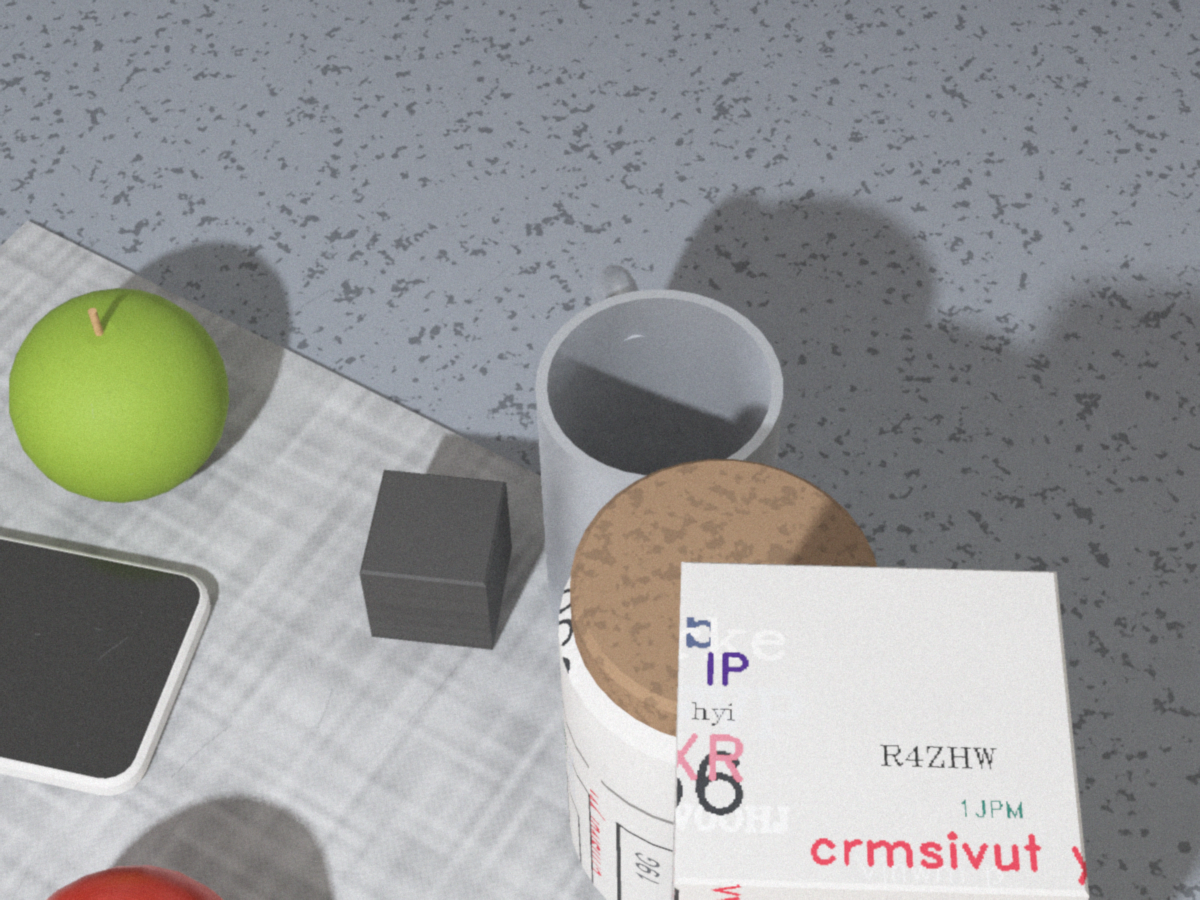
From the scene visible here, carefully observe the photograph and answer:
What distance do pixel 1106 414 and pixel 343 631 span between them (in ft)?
0.836

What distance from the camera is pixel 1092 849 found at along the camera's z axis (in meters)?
0.599

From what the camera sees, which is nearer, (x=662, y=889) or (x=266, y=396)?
(x=662, y=889)

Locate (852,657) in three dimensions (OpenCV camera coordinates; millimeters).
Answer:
(48, 39, 402)

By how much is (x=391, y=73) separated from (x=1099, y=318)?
0.893 feet

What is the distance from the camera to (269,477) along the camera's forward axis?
676mm

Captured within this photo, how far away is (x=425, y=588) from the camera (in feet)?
2.011

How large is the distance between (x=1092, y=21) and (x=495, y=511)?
12.95 inches

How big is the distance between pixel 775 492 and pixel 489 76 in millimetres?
317

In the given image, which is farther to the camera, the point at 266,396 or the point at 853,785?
the point at 266,396

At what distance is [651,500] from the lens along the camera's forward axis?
0.515 m

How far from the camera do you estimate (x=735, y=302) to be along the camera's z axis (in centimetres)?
71.8

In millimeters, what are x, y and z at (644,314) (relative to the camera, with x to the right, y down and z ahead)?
(12, -38, 591)

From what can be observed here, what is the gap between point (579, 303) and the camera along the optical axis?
28.32 inches

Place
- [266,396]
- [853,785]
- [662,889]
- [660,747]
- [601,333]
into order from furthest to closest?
[266,396] → [601,333] → [662,889] → [660,747] → [853,785]

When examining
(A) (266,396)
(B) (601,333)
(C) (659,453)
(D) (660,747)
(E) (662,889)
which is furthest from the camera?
(A) (266,396)

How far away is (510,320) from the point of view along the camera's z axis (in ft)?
2.347

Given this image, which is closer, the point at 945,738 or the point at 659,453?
the point at 945,738

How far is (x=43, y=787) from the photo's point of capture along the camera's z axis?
24.13 inches

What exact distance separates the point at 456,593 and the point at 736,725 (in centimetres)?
22.9

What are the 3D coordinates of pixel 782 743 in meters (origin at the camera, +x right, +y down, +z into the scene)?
(0.034, 0.054, 0.391)

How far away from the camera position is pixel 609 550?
19.96 inches

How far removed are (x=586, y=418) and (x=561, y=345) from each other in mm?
44
